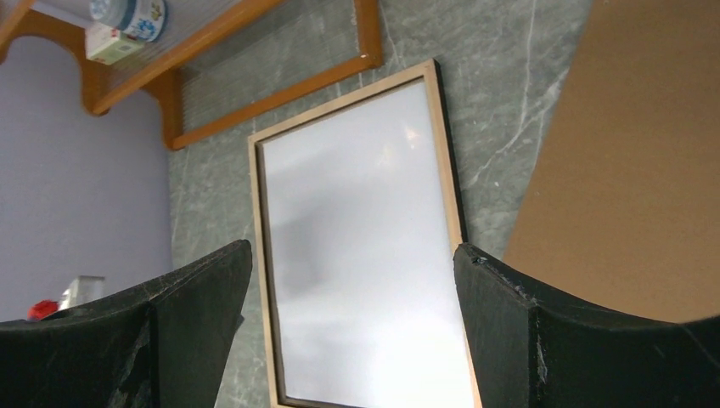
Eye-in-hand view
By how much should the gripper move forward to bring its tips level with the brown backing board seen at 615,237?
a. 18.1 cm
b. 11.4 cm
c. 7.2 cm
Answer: b. 11.4 cm
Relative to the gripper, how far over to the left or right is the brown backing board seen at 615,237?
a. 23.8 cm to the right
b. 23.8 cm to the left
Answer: a. 23.8 cm to the right
